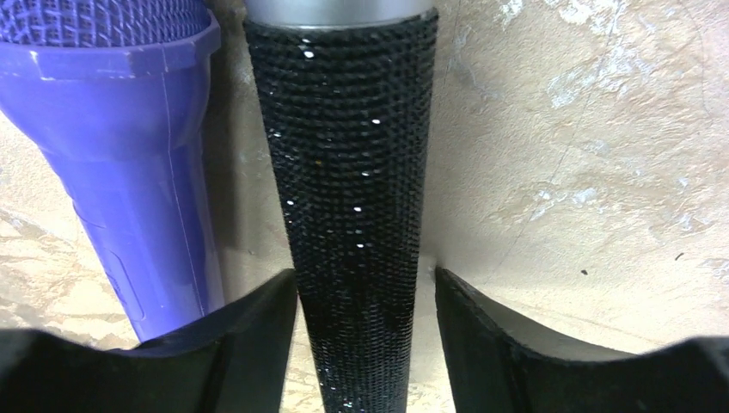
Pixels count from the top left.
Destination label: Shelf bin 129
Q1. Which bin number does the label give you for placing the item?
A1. The label gives bin number 129.

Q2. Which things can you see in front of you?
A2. A purple microphone-shaped object, a black textured handle, and gripper fingers.

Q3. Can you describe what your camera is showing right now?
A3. A black, tapered handle with a silver-grey part at its top lies between my two dark gripper fingers. To its left is a purple-blue plastic object shaped like a toy microphone. Both rest on a beige, stone-like surface with worn patches.

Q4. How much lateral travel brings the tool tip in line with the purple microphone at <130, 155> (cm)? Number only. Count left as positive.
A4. 5.2

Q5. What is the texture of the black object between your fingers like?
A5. It is covered in rows of small, shiny, sequin-like bumps.

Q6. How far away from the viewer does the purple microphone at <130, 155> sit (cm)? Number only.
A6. 8.3

